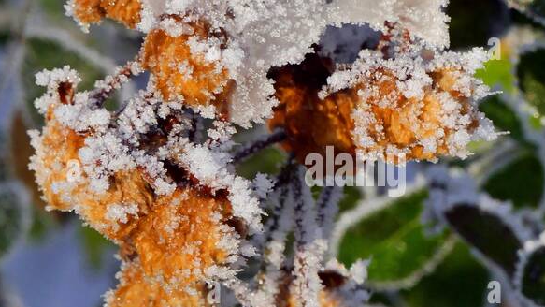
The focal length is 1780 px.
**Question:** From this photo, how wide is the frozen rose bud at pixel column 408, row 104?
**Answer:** 2.6 cm.

